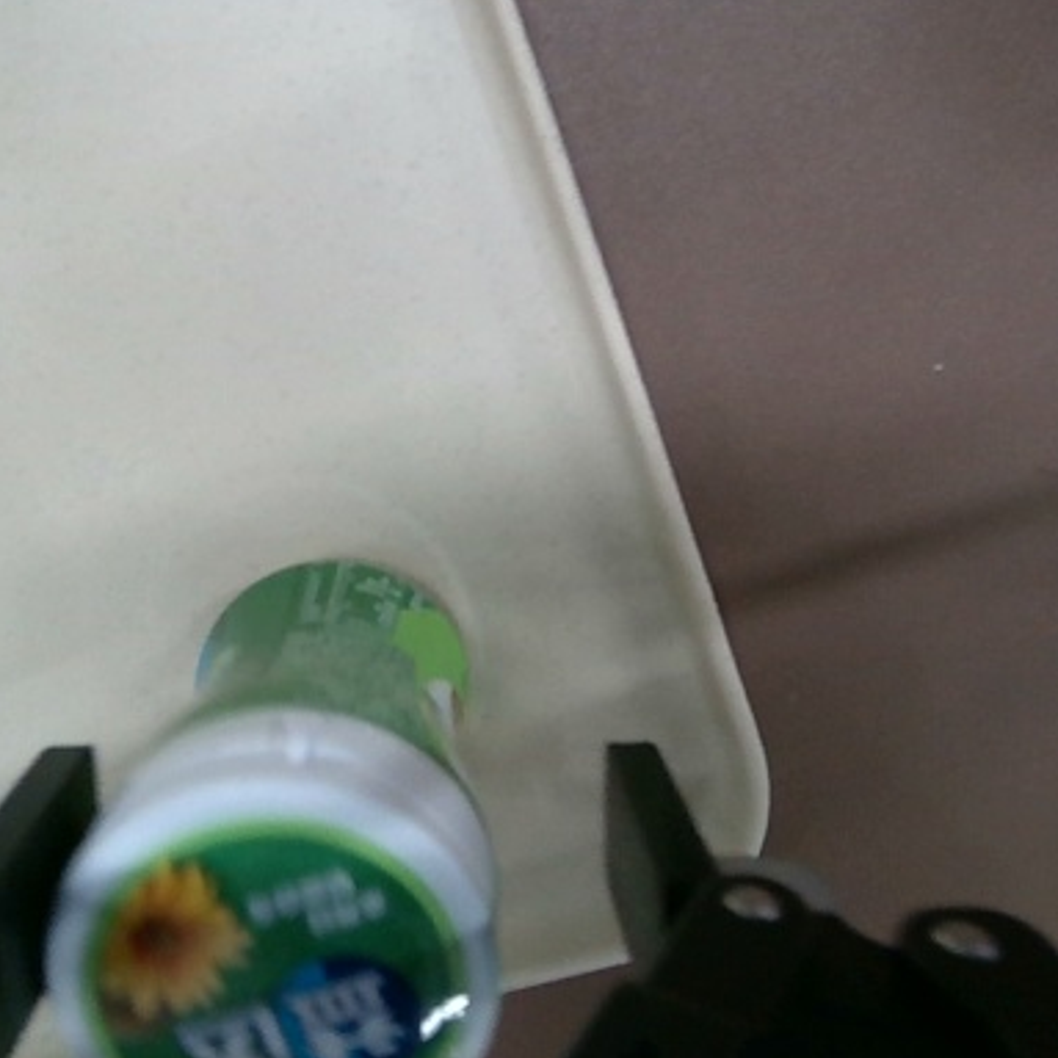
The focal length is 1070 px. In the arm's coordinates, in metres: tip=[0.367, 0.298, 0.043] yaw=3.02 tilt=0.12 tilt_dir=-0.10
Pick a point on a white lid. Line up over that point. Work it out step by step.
White lid: at (274, 935)
Where the gripper would land: (359, 770)
Offset right in the image ≈ -0.002 m
Offset up in the image ≈ -0.001 m
Image right, in the arm's axes = (cos(yaw), sin(yaw)) = (cos(3.02), sin(3.02)) = (-0.993, 0.121)
Image up, in the arm's axes = (-sin(yaw), cos(yaw)) = (-0.121, -0.993)
Move = offset right * image right + offset up * image up = -0.002 * (-0.993, 0.121) + (-0.001) * (-0.121, -0.993) = (0.002, 0.001) m
Goal = tip + move = (0.367, 0.298) + (0.002, 0.001) = (0.369, 0.299) m
Length of the move = sqrt(0.002^2 + 0.001^2) = 0.002 m
Lined up before the move (within 0.02 m)? 0.002 < 0.02, so yes
